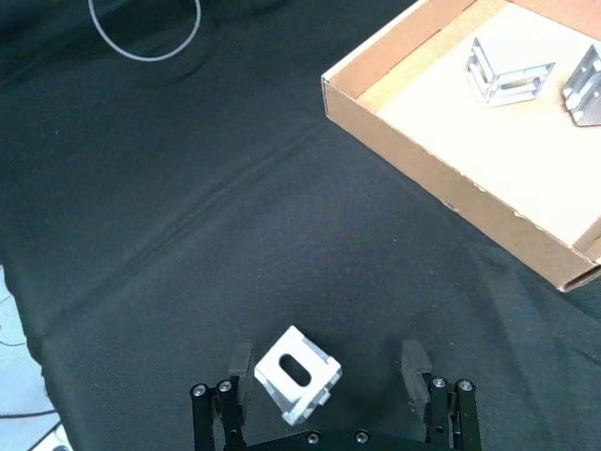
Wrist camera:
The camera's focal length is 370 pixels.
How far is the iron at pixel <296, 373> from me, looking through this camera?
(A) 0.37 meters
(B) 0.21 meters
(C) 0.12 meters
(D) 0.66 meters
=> (B)
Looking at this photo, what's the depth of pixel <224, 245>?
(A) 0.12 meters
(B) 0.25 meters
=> (B)
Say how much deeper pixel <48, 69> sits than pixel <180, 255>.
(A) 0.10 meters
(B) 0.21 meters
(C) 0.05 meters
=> (A)
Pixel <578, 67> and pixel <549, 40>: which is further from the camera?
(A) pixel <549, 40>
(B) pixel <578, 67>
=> (A)
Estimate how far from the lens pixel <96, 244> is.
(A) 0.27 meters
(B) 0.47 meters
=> (A)
